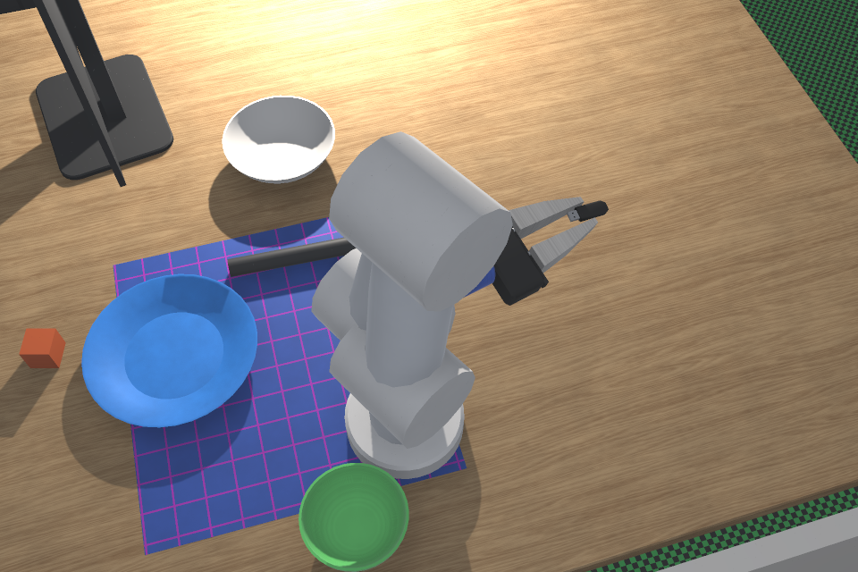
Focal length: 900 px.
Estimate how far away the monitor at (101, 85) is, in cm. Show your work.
Actual size ≈ 16.9 cm
Opposite edges: (39, 105), (147, 71)
Apparent size = sqrt((147 - 39)^2 + (105 - 71)^2) = 113 px
Depth = focal length * actual size / apparent size = 900 * 16.9 / 113 = 134.6 cm
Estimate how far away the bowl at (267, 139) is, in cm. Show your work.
Actual size ≈ 16.0 cm
Opposite edges: (222, 139), (333, 139)
Apparent size = 333 - 222 = 111 px
Depth = focal length * actual size / apparent size = 900 * 16.0 / 111 = 129.7 cm
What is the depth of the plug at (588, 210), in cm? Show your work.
Actual size ≈ 5.0 cm
Opposite edges: (568, 217), (606, 206)
Apparent size = sqrt((606 - 568)^2 + (217 - 206)^2) = 40 px
Depth = focal length * actual size / apparent size = 900 * 5.0 / 40 = 112.5 cm
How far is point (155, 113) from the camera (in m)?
1.369
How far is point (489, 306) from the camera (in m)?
1.196
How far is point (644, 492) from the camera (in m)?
1.058
